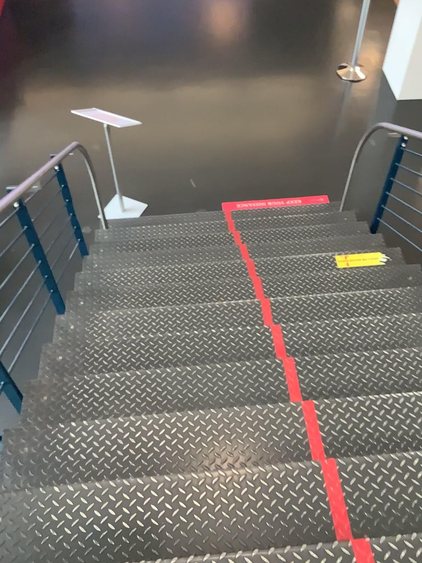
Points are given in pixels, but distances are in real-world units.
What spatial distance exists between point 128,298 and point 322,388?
1428 mm

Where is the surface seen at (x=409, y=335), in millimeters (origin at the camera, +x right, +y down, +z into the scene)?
(963, 263, 2721)

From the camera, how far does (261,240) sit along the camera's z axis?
421 cm

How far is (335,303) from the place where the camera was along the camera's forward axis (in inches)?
121

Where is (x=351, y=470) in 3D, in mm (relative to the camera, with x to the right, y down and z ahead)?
(460, 622, 1843)

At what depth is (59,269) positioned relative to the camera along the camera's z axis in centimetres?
395

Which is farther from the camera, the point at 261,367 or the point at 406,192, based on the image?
the point at 406,192

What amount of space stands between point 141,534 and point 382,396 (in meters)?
1.10

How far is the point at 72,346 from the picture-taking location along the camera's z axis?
2782mm

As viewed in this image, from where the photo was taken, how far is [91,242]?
4.44 m

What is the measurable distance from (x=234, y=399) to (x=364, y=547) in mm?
888

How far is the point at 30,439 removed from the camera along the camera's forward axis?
6.90ft

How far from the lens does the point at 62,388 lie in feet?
8.02

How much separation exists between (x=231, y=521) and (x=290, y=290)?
1.75 m

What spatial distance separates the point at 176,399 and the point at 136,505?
24.5 inches

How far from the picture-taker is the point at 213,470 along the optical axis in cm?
189

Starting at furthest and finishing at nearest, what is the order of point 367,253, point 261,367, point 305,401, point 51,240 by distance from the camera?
point 51,240
point 367,253
point 261,367
point 305,401

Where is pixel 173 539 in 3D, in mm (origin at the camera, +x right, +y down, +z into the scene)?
(-109, 750, 1641)

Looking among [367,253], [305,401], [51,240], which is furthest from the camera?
[51,240]

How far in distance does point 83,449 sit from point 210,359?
30.7 inches

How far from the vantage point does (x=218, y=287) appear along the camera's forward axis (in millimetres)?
3414

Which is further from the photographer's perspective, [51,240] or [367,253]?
[51,240]
